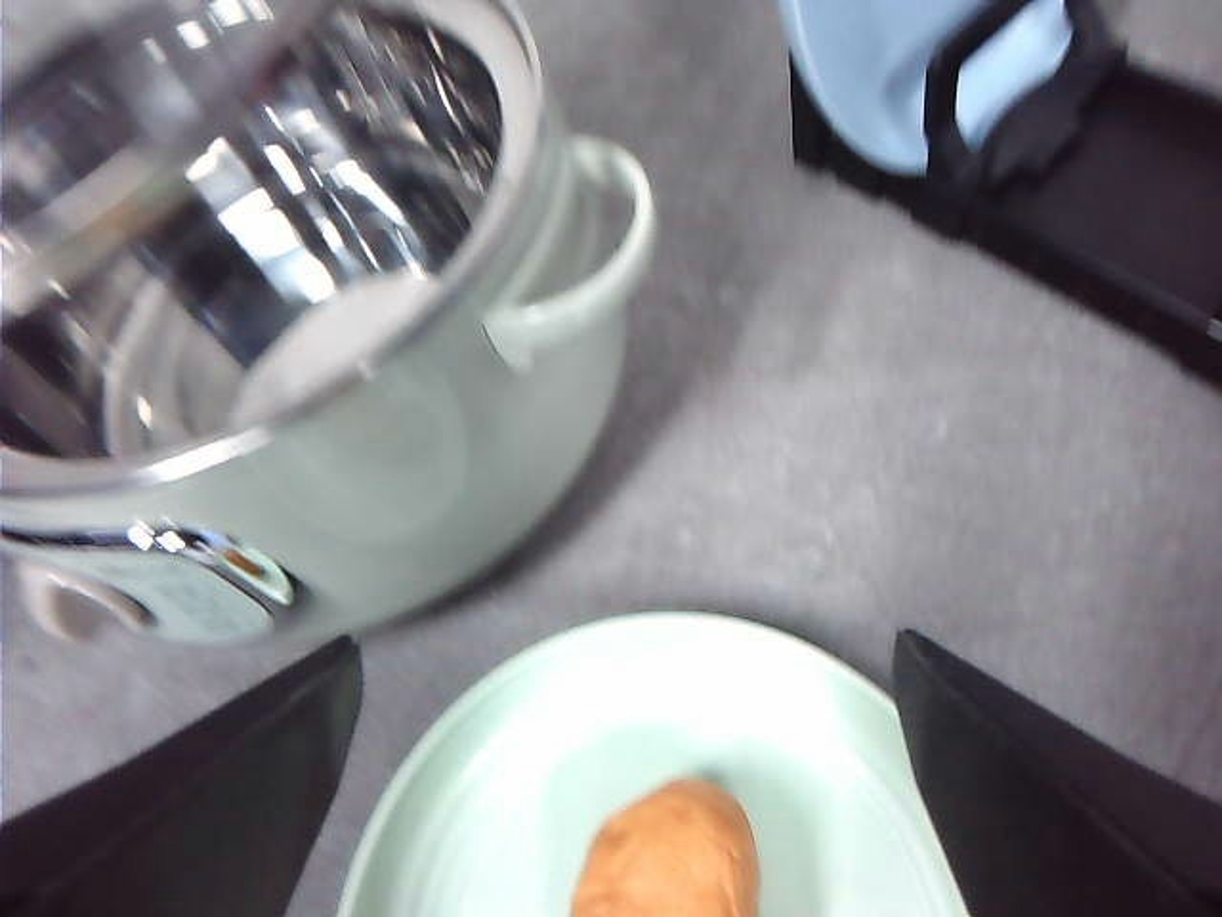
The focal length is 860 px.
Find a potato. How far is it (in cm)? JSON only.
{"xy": [667, 870], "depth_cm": 22.4}
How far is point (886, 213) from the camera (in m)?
0.40
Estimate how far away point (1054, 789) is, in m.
0.09
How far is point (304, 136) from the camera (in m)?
0.37
